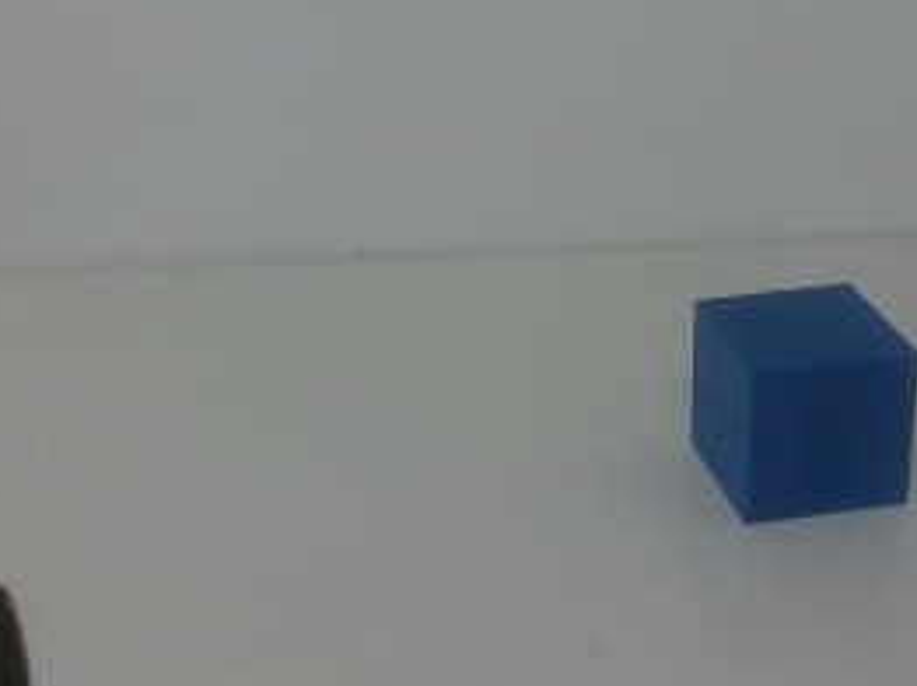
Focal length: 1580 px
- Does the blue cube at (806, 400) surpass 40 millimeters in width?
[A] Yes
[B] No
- A
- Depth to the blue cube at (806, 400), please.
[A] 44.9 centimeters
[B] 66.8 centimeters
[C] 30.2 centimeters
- A
